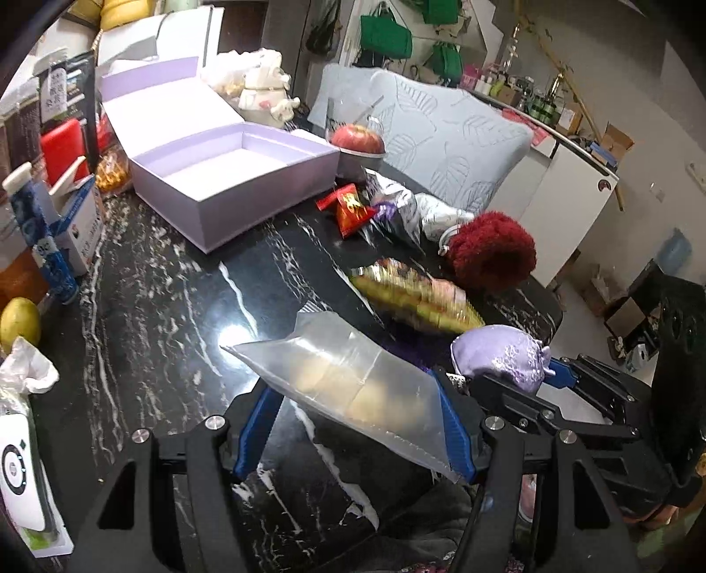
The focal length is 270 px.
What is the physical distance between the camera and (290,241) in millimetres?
270

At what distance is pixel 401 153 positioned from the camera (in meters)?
0.573

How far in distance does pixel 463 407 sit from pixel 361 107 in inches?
18.85

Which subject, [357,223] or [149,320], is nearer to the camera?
[149,320]

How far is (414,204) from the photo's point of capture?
276 mm

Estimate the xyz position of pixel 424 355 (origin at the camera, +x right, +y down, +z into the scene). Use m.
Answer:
(0.058, 0.046, 0.209)

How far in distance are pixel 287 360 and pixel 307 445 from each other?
9.1 centimetres

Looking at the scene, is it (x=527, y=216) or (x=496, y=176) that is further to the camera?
(x=527, y=216)

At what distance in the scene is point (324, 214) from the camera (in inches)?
12.40

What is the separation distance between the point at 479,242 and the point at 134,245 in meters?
0.360

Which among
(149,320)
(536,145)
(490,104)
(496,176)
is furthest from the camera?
(490,104)

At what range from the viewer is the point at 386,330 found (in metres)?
0.219

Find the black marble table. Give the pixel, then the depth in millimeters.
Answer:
[167,318], 181 millimeters

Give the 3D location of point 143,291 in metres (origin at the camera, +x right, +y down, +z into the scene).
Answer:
(-0.186, -0.006, 0.190)

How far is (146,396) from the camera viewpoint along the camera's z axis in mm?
137

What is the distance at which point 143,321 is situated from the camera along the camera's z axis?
173 mm

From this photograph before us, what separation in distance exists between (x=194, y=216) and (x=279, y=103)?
34.2 cm

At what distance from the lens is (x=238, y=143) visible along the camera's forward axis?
0.402 m
